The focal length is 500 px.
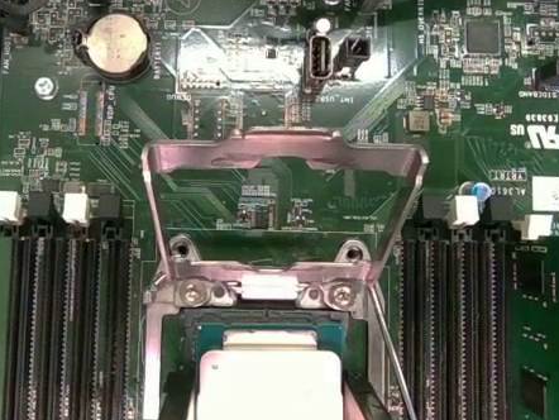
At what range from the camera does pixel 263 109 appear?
165mm

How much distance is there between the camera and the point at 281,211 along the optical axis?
0.164 meters

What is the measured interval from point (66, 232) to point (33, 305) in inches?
1.01

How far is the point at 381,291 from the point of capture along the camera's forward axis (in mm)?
165

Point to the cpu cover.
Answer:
(280, 151)

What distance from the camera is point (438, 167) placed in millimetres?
170

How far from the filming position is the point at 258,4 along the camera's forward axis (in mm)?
166

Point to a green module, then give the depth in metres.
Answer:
(539, 357), 0.150 metres

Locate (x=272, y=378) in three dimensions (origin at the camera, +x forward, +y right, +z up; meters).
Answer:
(0.152, -0.002, -0.050)

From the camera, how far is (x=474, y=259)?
0.165m

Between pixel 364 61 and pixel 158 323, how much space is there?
0.354 feet

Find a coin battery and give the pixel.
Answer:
(116,44)

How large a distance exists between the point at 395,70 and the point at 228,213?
74mm

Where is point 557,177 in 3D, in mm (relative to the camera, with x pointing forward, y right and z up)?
(174, 92, 11)

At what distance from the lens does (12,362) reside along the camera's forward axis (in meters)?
0.153

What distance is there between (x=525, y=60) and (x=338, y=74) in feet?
0.211

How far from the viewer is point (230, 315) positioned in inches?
6.15
